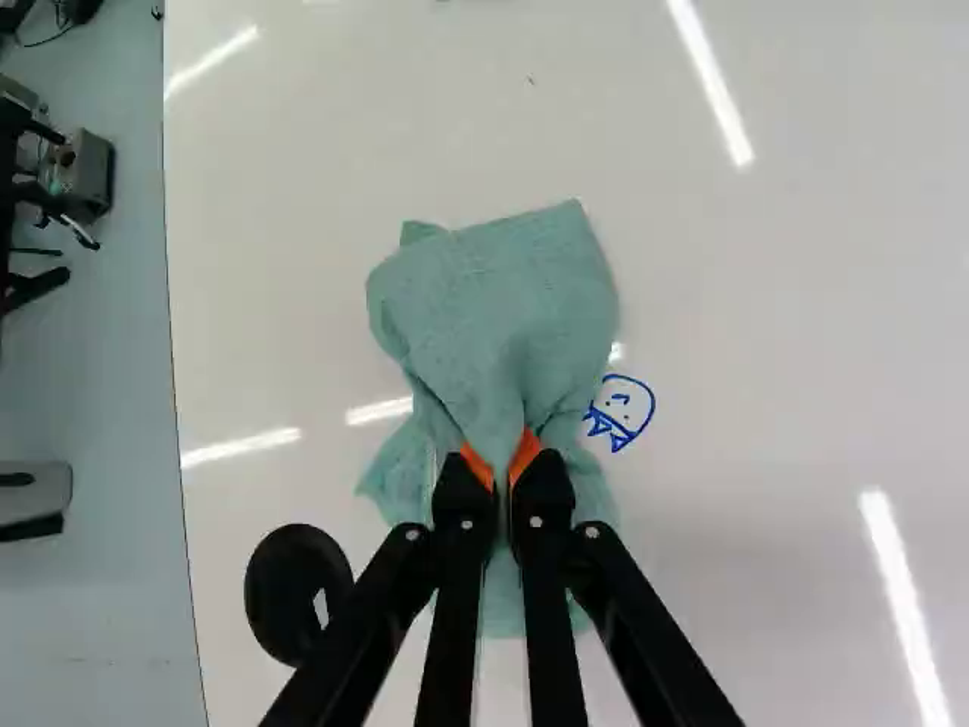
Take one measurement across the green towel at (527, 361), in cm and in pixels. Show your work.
Real span: about 11.9 cm
Edge pixels: (397, 360), (605, 363)
Span in pixels = sqrt((605 - 397)^2 + (363 - 360)^2) = 208 px
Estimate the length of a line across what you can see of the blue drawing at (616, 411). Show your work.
Real span: about 3.1 cm
Edge pixels: (595, 400), (645, 426)
Span in pixels = sqrt((645 - 595)^2 + (426 - 400)^2) = 56 px
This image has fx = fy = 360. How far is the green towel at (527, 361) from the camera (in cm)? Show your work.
Distance from the camera = focal length * real span / span in pixels = 360 * 11.9 / 208 = 20.6 cm
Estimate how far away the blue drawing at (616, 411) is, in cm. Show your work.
Distance from the camera = focal length * real span / span in pixels = 360 * 3.1 / 56 = 19.9 cm
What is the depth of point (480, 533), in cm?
12.5
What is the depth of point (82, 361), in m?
1.506
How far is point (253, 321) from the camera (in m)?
0.283
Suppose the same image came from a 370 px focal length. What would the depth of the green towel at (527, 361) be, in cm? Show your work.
Distance from the camera = focal length * real span / span in pixels = 370 * 11.9 / 208 = 21.2 cm
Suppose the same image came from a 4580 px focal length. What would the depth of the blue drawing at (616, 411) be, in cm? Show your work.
Distance from the camera = focal length * real span / span in pixels = 4580 * 3.1 / 56 = 253.5 cm
